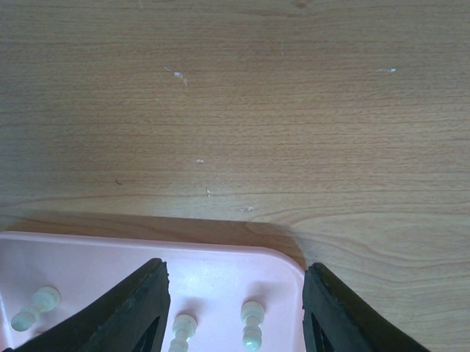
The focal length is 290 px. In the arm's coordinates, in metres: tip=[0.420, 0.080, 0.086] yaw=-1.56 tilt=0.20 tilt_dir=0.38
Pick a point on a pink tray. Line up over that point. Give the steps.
Pink tray: at (213, 278)
Spot straight below the gripper: (248, 200)
Offset right in the image ≈ -0.022 m
Offset up in the image ≈ -0.052 m
Image right, in the arm's axes = (cos(yaw), sin(yaw)) = (cos(-1.56), sin(-1.56)) = (0.011, -1.000)
Image up, in the arm's axes = (-sin(yaw), cos(yaw)) = (1.000, 0.011)
Move = offset right × image right + offset up × image up = -0.022 × (0.011, -1.000) + (-0.052) × (1.000, 0.011) = (-0.052, 0.021) m
New position = tip + move = (0.420, 0.080) + (-0.052, 0.021) = (0.368, 0.101) m
Distance to move = √((-0.052)² + 0.021²) = 0.056 m
Already lined up (within 0.02 m)? 0.056 ≥ 0.02, so no
